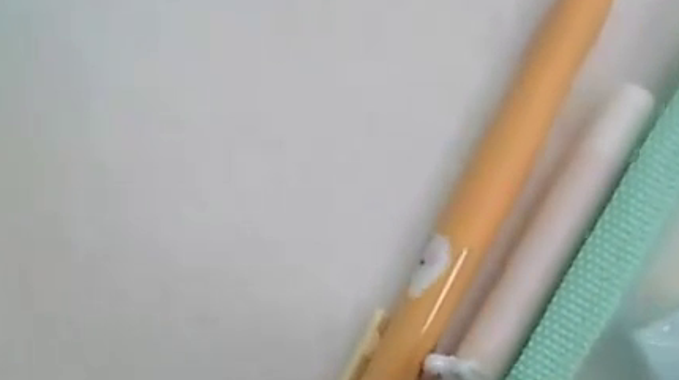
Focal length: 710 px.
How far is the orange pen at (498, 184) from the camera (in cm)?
14.4
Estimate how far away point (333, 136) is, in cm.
15.5
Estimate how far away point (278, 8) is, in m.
0.157
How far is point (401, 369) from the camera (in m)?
0.145
